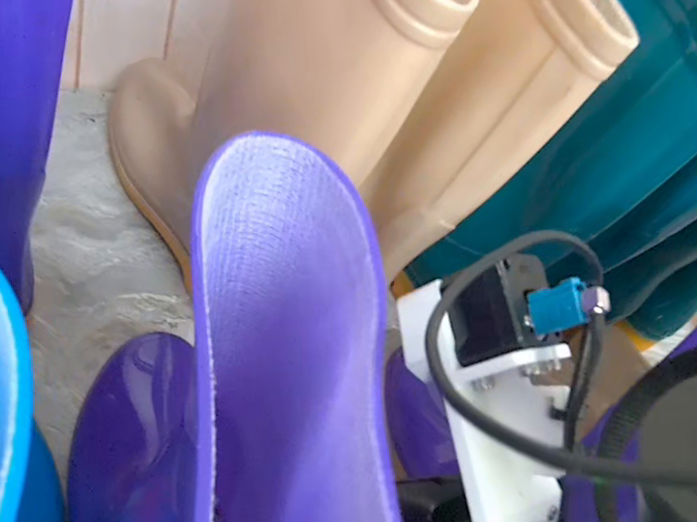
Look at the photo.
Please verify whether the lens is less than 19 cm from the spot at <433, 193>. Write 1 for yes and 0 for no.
0
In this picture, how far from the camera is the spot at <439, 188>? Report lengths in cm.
34.4 cm
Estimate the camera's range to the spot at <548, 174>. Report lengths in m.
0.420 m
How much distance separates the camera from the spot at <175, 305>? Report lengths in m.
0.447 m
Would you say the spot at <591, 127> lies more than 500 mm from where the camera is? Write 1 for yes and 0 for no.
0
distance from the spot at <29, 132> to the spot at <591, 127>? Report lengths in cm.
29.8 cm
